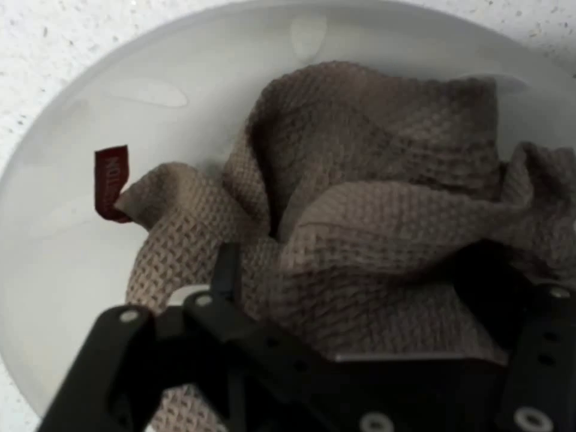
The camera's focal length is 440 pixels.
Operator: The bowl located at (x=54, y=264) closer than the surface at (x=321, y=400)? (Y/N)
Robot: N
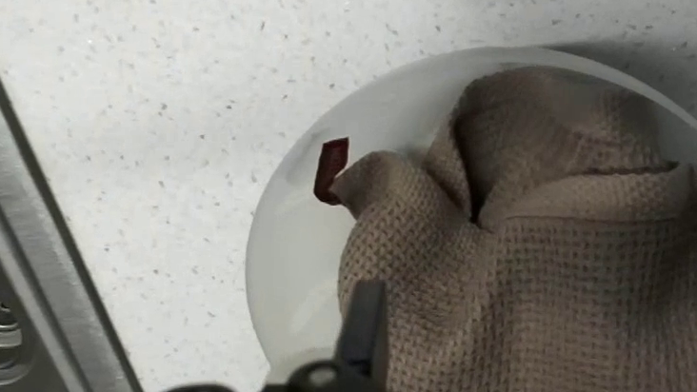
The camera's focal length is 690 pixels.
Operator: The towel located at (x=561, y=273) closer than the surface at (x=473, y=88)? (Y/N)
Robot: Y
